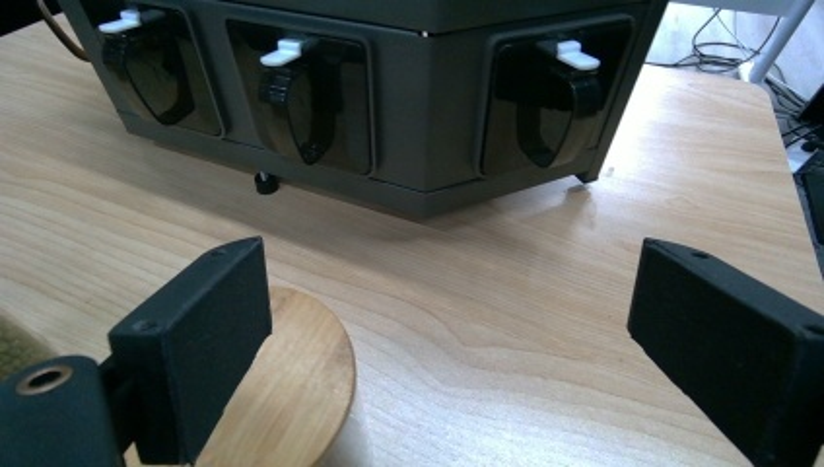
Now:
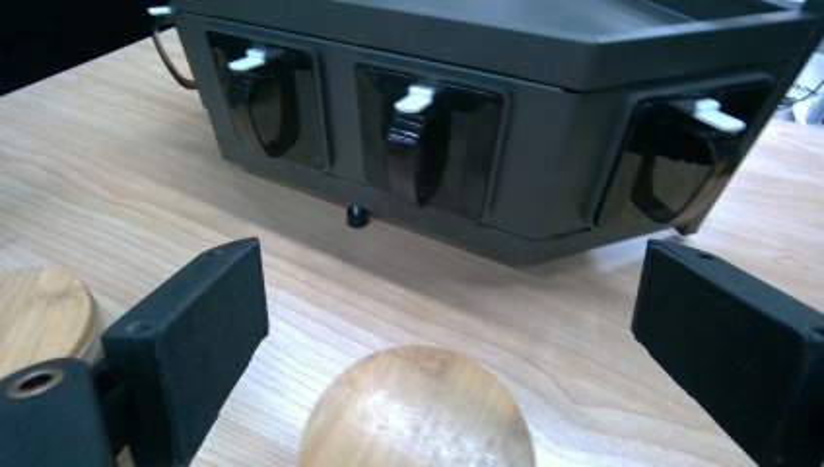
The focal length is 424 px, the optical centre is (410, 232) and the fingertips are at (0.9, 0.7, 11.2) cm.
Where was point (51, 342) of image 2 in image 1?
out of view
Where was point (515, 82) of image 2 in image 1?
[373, 29]
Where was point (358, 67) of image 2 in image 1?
[228, 23]
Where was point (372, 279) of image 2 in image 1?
[278, 242]
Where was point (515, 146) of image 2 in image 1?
[388, 97]
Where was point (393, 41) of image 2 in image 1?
out of view
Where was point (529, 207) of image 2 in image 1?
[413, 158]
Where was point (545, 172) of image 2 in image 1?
[419, 121]
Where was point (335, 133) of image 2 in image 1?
[224, 96]
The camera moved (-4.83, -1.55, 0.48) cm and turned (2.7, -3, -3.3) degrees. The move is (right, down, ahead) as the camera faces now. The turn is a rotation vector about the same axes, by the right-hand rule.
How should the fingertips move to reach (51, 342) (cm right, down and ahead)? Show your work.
Same point in image 1: out of view, so can't triangulate
Estimated depth ≈ 14.8 cm
Right of the camera ≈ -12.7 cm
Down from the camera ≈ 3.9 cm
Offset = (right, down, depth) - fingertips = (-12.7, 3.9, 14.8) - (0.9, 0.7, 11.2) = (-13.6, 3.2, 3.6) cm
Is that point where the fingertips would close? no
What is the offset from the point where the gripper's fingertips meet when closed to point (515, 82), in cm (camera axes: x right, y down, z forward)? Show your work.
Same point in image 1: (373, 29)
Lens distortion: small
With the camera's turn undone = (373, 29) rotated by (-2.7, 3, 3.3) degrees = (407, 52)
Parallax in x = 407 - 515 = -108 px
Pixels from centre = 407 - 410 = -3 px
Depth = (focal length · move right - pixels from centre · move ahead) / parallax = (424 · (-4.83) - (-3) · 0.48) / (-108) = (-2047.92 - (-1.44)) / (-108) = -2046.48 / (-108) = 18.9 cm
Right of the camera = (x - centre x) · depth / focal length = (515 - 410) · 18.9 / 424 = 4.7 cm
Down from the camera = (y - centre y) · depth / focal length = (82 - 232) · 18.9 / 424 = -6.7 cm
Offset = (right, down, depth) - fingertips = (4.7, -6.7, 18.9) - (0.9, 0.7, 11.2) = (3.8, -7.4, 7.7) cm
Is that point where the fingertips would close? no
